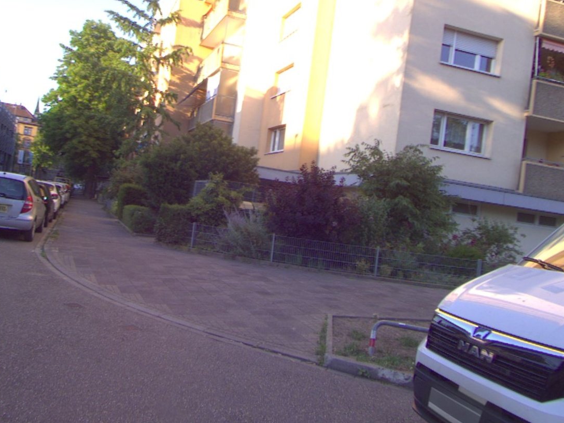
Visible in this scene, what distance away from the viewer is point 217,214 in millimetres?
14336

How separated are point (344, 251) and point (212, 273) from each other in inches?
229

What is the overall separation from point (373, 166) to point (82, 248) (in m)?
8.69

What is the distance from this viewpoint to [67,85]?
4516 cm

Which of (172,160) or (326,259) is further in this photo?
(172,160)

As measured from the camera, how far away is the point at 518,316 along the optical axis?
326 centimetres

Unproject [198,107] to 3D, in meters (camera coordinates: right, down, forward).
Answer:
(-5.49, -6.59, 33.12)

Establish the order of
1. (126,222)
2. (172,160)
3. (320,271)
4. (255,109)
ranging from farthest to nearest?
(255,109) → (126,222) → (172,160) → (320,271)

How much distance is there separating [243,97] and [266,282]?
17898 millimetres

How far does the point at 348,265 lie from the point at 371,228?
1589 mm

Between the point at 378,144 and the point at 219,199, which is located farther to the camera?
the point at 378,144

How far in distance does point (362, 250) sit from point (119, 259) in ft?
20.9

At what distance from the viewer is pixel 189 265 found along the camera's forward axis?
1115 cm

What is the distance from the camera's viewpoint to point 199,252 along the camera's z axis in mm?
13761

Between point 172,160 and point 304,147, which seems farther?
point 304,147

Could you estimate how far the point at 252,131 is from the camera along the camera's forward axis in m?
27.0

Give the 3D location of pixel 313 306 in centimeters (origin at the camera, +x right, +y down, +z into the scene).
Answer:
(50, 149, 858)

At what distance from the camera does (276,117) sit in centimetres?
2518

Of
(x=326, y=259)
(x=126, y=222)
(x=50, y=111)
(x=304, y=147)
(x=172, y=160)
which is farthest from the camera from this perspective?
(x=50, y=111)

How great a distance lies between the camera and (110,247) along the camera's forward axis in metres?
12.8

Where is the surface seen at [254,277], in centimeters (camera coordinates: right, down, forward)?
(-59, 132, 1070)

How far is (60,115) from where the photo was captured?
45878 mm

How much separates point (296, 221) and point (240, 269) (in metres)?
2.08
